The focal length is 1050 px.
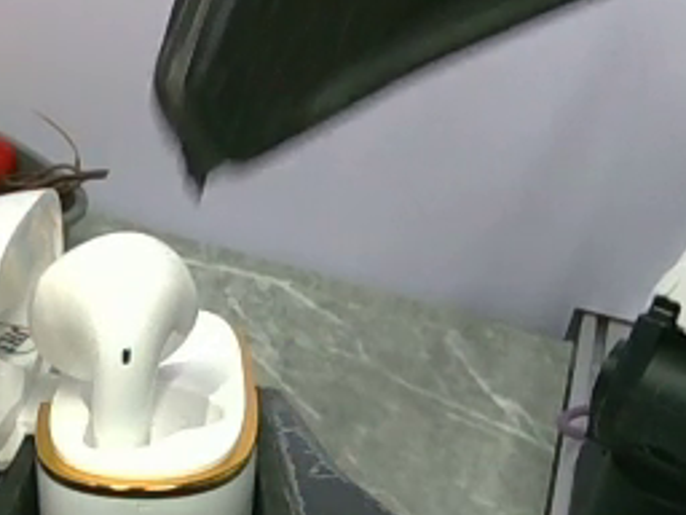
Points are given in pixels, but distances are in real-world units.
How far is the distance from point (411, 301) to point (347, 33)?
0.687 meters

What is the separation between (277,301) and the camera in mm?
772

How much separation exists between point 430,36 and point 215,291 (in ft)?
2.115

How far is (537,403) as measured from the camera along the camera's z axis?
0.707 meters

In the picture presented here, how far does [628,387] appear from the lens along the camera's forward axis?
0.489 meters

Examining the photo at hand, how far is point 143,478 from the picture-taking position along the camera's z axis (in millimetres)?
95

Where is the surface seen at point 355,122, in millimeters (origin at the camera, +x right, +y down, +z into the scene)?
(7, -104, 820)

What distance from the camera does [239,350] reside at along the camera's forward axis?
114 millimetres

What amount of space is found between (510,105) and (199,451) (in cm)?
70.9

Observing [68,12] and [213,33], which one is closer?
[213,33]

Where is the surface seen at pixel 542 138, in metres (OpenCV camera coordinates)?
(0.142, -0.086, 0.787)

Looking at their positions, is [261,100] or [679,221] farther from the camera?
[679,221]

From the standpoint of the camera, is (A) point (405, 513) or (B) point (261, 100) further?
(A) point (405, 513)

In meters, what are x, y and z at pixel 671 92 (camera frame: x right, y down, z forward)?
(0.222, -0.112, 0.754)

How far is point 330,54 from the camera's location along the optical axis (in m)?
0.125

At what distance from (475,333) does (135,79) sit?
0.339 meters

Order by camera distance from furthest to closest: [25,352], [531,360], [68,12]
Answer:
1. [68,12]
2. [531,360]
3. [25,352]

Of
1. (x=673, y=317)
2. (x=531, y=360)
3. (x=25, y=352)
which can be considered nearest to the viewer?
(x=25, y=352)

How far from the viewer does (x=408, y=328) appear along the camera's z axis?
0.768 metres

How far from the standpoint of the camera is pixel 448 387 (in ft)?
2.311

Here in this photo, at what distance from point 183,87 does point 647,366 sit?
40.2 centimetres

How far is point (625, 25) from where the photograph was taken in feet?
2.438

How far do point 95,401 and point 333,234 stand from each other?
2.490ft
